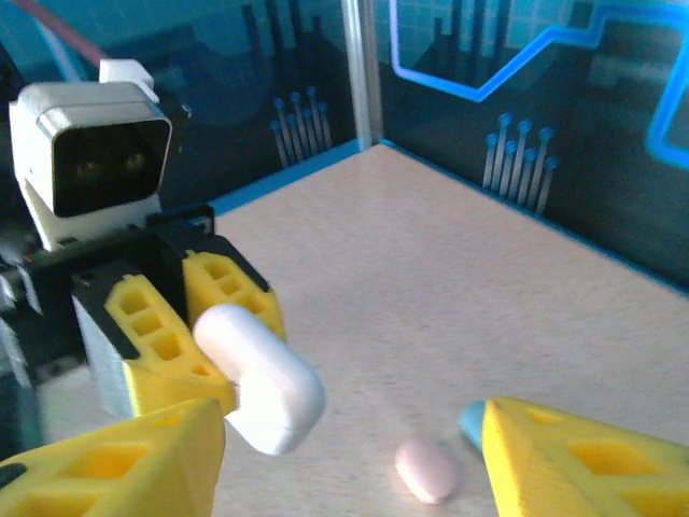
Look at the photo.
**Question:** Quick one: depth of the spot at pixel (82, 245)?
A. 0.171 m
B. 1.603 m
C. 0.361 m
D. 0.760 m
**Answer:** A

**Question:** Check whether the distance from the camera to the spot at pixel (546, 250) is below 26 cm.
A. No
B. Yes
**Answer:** A

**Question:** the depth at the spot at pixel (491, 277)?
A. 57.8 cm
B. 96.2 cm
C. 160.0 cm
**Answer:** A

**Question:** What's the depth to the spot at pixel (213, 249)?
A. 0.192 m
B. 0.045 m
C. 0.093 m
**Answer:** A

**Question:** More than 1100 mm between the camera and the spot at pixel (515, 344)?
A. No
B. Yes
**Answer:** A

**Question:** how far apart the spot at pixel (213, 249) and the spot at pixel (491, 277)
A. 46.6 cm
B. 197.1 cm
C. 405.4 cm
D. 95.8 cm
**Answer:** A

